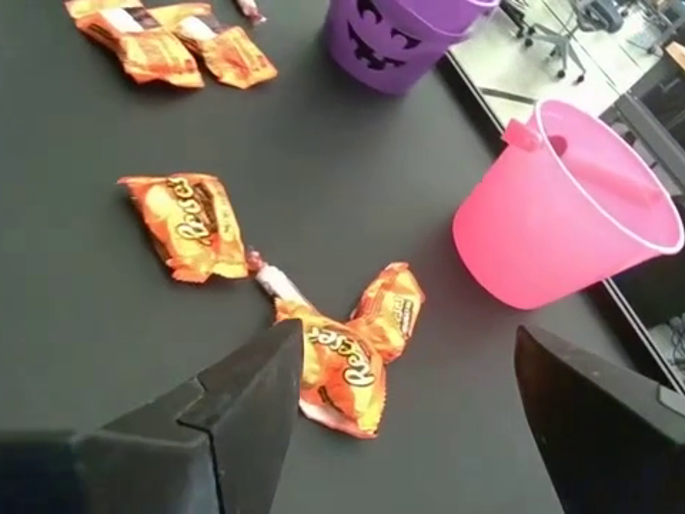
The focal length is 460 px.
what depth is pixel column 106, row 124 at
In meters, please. approx. 0.28 meters
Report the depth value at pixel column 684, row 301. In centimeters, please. approx. 215 centimeters
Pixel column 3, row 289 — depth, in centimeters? approx. 21 centimeters
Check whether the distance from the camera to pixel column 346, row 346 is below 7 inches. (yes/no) no
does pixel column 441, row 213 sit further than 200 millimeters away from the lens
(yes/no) yes
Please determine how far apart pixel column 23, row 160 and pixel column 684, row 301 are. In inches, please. approx. 105 inches
